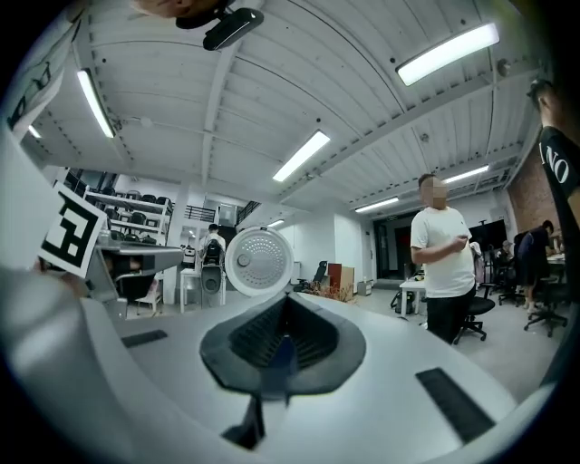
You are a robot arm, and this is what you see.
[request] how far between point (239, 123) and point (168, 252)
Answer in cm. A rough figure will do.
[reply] around 215 centimeters
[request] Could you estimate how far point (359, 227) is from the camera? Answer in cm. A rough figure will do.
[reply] around 426 centimeters
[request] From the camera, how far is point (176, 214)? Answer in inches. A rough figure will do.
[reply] around 97 inches
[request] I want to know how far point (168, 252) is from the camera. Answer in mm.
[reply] around 150 millimeters
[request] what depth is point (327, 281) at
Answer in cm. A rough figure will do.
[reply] around 321 centimeters
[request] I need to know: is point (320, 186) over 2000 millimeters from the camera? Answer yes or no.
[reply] yes
